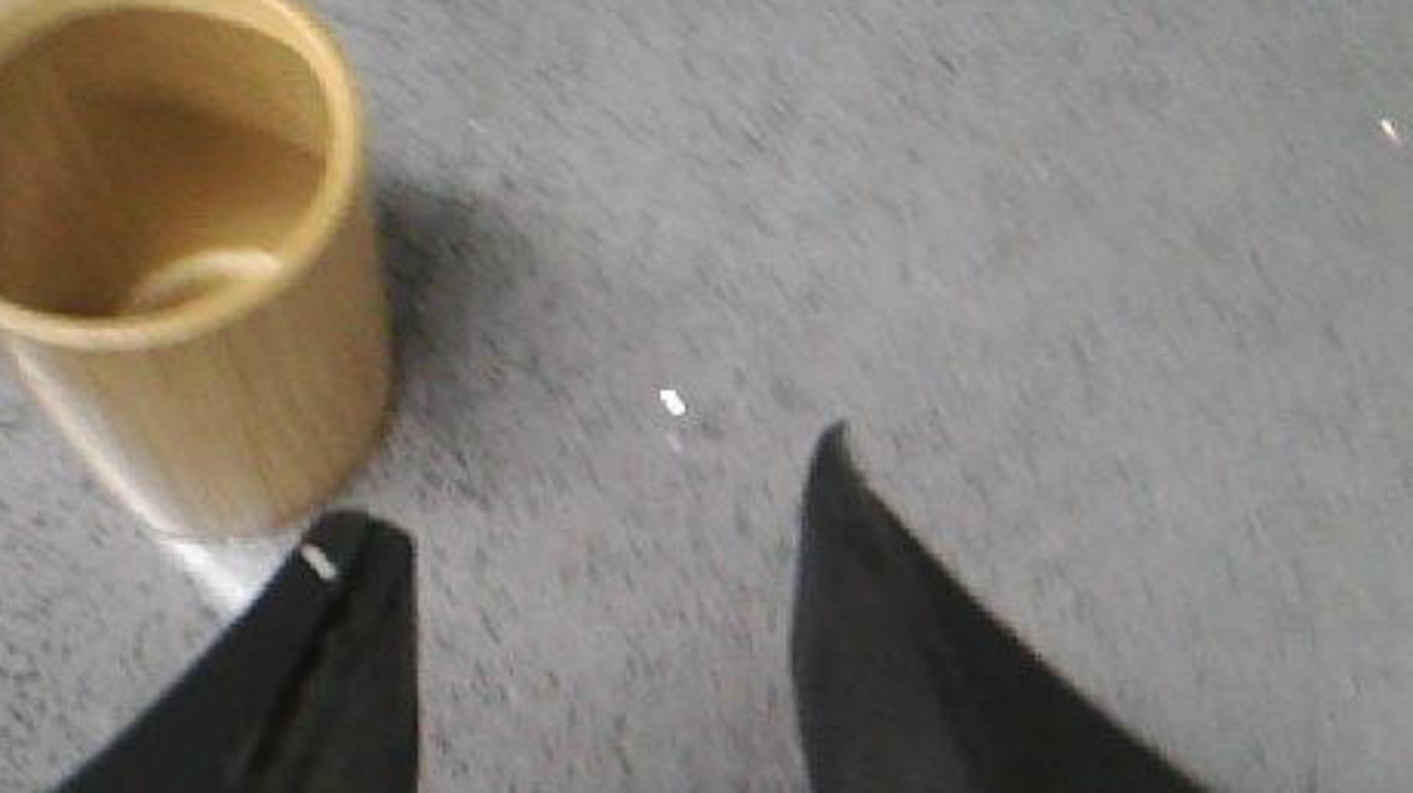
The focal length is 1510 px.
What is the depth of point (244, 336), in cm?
26.4
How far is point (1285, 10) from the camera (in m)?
0.457
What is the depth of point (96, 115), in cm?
31.8
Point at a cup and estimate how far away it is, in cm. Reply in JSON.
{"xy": [124, 164], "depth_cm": 33.9}
